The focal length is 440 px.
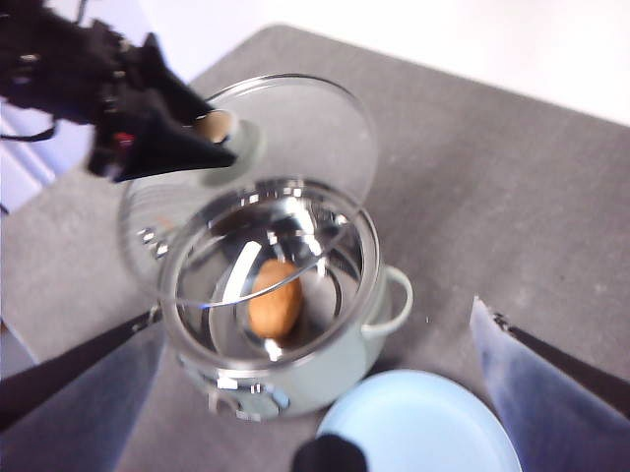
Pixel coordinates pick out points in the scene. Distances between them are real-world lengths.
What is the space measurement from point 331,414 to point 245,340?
0.415ft

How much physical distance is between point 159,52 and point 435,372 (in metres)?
0.417

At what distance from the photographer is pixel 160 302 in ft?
1.451

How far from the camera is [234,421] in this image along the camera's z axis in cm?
50.1

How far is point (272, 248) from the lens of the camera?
1.800ft

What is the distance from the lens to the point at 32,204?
0.784 m

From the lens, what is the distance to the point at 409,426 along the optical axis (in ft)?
1.524

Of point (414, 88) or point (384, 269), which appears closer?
point (384, 269)

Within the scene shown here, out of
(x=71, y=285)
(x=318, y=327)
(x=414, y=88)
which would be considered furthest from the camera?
(x=414, y=88)

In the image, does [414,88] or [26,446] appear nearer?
[26,446]

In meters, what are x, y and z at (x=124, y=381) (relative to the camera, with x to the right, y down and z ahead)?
(-0.042, 0.031, 0.094)

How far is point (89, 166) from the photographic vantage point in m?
0.321

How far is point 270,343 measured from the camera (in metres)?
0.501

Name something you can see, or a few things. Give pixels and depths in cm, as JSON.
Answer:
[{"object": "potato", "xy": [274, 300], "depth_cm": 46.7}]

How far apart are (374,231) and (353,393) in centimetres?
17.6

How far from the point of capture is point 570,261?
1.790 ft

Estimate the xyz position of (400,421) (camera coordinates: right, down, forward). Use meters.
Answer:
(0.081, 0.197, 0.468)

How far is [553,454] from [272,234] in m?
0.471
